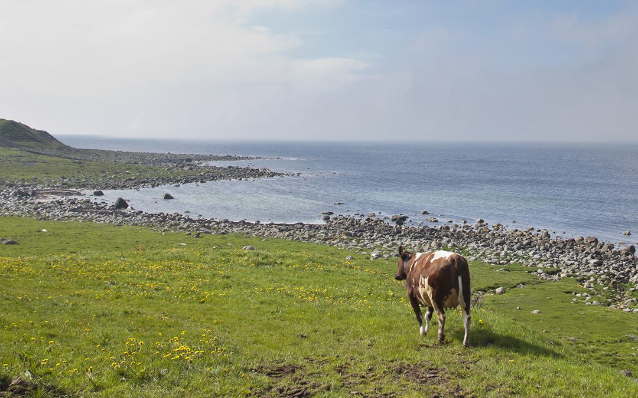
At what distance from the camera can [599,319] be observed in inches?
1024

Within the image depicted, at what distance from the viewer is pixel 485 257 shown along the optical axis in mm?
47781

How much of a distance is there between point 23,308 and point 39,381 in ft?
26.7

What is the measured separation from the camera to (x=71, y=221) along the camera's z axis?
60250mm

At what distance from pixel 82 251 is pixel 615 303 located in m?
40.8

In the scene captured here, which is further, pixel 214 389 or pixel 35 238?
pixel 35 238

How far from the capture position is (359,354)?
14.5m

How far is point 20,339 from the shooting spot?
1345 centimetres

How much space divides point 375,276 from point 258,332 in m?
14.8

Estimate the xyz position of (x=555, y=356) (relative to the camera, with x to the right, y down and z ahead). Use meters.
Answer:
(7.31, 4.89, 14.32)

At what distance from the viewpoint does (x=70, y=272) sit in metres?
25.2

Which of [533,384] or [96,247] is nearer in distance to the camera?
[533,384]

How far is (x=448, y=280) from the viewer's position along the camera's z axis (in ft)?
48.5

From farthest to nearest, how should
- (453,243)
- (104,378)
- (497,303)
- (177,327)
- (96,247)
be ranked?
(453,243) → (96,247) → (497,303) → (177,327) → (104,378)

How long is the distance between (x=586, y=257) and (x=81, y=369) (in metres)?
47.8

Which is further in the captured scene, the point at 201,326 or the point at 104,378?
the point at 201,326

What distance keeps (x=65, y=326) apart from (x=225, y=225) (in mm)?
48161

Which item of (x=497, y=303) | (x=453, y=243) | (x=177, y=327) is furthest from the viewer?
(x=453, y=243)

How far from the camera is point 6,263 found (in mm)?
25766

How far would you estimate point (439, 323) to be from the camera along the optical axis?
602 inches

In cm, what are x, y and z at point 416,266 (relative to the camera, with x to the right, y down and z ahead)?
(350, 241, 1653)

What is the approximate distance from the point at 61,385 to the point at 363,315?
1175 cm

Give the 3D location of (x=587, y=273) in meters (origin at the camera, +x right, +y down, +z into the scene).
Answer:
(23.67, 6.56, 40.75)
